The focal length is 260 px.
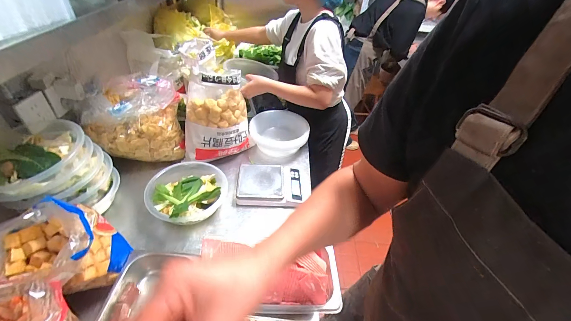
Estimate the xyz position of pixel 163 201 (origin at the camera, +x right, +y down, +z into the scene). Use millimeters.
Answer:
(-337, 114, 709)

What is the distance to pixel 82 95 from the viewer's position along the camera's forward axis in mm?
738

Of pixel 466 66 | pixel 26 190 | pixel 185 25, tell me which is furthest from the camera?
pixel 185 25

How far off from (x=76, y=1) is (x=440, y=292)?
0.803 m

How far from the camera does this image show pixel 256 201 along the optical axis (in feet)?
2.618

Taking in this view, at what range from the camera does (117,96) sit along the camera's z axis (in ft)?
2.892

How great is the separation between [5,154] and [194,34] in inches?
39.59

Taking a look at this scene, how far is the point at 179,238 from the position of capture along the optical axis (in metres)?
0.705

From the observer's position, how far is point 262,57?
1415 millimetres

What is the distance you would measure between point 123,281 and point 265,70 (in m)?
0.987

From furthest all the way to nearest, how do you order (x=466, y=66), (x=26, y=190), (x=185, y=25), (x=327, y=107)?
(x=185, y=25), (x=327, y=107), (x=26, y=190), (x=466, y=66)

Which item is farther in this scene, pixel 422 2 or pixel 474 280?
pixel 422 2

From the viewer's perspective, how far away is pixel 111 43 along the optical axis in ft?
3.032

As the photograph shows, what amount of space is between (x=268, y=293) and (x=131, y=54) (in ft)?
3.647

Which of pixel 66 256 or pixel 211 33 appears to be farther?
pixel 211 33

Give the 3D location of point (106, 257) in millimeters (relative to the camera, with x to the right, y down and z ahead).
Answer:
(-374, 204, 538)

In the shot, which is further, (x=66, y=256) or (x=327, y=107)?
(x=327, y=107)

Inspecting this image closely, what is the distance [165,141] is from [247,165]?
276 mm

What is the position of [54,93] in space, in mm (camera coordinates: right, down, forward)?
(-627, -183, 697)

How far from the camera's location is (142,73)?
3.500 feet

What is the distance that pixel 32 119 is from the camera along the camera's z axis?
0.669 metres

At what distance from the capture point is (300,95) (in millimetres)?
921

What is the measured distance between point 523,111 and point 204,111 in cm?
77.8
